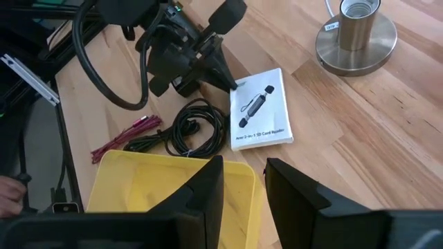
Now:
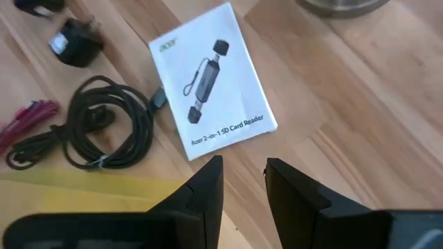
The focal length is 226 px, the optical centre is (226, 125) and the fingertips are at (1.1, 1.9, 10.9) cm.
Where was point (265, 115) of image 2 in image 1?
[285, 129]
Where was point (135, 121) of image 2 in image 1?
[216, 128]
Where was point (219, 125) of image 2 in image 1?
[256, 130]
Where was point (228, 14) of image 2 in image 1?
[277, 73]
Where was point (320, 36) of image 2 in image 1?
[337, 85]
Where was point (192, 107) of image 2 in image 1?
[243, 118]
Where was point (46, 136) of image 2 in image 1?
[154, 136]
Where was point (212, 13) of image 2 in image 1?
[269, 72]
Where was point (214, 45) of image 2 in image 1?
[265, 87]
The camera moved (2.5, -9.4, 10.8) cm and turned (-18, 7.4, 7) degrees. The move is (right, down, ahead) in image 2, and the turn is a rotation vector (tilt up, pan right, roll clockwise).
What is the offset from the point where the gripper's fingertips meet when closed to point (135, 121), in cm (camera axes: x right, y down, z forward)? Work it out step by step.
In image 1: (216, 128)
Lens distortion: small
Without the rotation = (216, 128) rotated by (18, -7.4, -7) degrees = (181, 58)
Disparity in y = 58 - 121 = -63 px
Pixels from centre = 58 - 125 = -67 px
Depth = (focal length · move down - pixels from centre · move ahead) / disparity = (226 · (-9.4) - (-67) · 10.8) / (-63) = (-2124.4 - (-723.6)) / (-63) = -1400.8 / (-63) = 22.2 cm
Right of the camera = (x - centre x) · depth / focal length = (135 - 226) · 22.2 / 226 = -8.9 cm
Down from the camera = (y - centre y) · depth / focal length = (121 - 125) · 22.2 / 226 = -0.4 cm
Offset = (right, down, depth) - fingertips = (-8.9, -0.4, 22.2) - (1.1, 1.9, 10.9) = (-10.0, -2.3, 11.3) cm
Is that point where the fingertips would close? no
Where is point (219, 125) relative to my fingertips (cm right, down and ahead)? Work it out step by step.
In image 1: (256, 130)
Lens distortion: small
Without the rotation = (256, 130) rotated by (18, -7.4, -7) degrees = (223, 55)
Disparity in y = 55 - 125 = -70 px
Pixels from centre = 55 - 125 = -70 px
Depth = (focal length · move down - pixels from centre · move ahead) / disparity = (226 · (-9.4) - (-70) · 10.8) / (-70) = (-2124.4 - (-756)) / (-70) = -1368.4 / (-70) = 19.5 cm
Right of the camera = (x - centre x) · depth / focal length = (219 - 226) · 19.5 / 226 = -0.6 cm
Down from the camera = (y - centre y) · depth / focal length = (125 - 125) · 19.5 / 226 = 0.0 cm
Offset = (right, down, depth) - fingertips = (-0.6, 0.0, 19.5) - (1.1, 1.9, 10.9) = (-1.7, -1.9, 8.6) cm
Is that point where the fingertips would close? no
